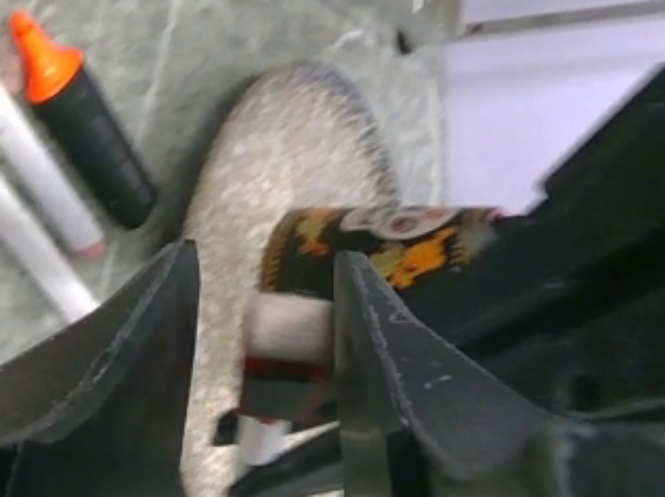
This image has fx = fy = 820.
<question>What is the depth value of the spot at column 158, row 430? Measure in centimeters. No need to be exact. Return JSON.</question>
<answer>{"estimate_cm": 11}</answer>
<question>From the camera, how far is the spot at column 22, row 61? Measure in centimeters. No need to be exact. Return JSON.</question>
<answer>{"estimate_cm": 28}</answer>
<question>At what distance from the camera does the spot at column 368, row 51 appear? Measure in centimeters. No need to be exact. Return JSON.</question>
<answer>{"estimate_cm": 57}</answer>
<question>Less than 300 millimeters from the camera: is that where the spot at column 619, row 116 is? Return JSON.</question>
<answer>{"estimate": true}</answer>
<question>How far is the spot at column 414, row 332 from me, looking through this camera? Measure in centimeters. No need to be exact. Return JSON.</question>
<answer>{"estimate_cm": 10}</answer>
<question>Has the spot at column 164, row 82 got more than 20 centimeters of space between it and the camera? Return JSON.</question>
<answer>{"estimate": true}</answer>
